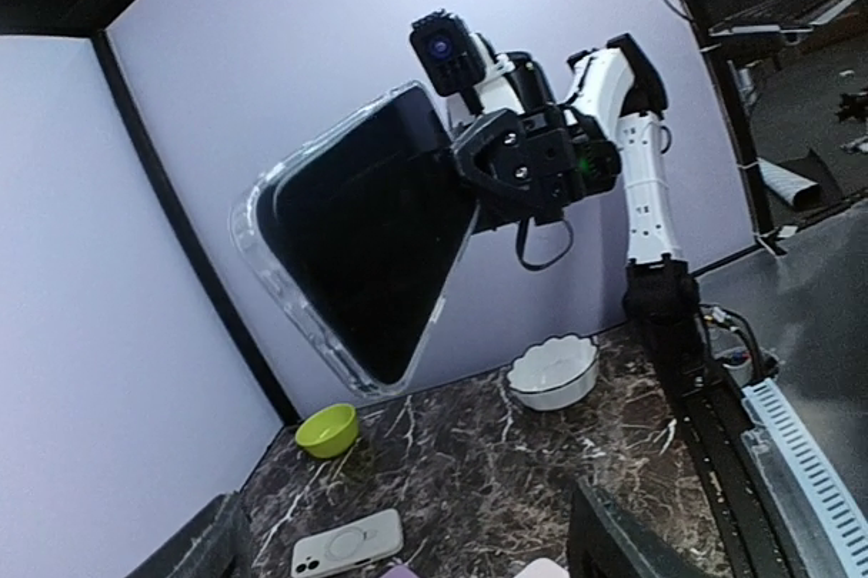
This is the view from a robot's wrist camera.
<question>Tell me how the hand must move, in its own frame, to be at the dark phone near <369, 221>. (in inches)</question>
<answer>Left by 0.5 in, then up by 1.3 in, then forward by 3.4 in.</answer>
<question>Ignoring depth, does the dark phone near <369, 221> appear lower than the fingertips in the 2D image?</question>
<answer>No.</answer>
